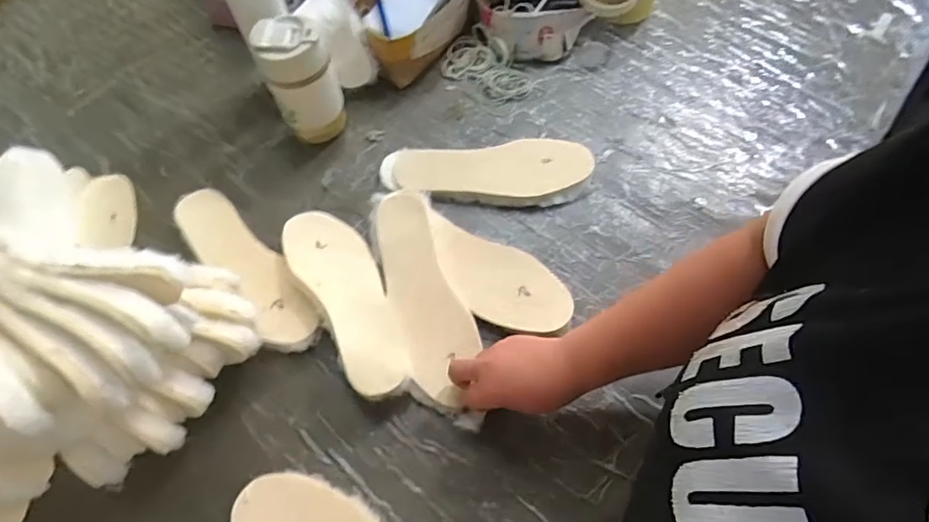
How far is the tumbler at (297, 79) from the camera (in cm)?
68.2
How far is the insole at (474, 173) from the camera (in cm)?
68.9
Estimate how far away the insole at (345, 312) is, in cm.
60.3
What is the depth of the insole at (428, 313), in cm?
59.8
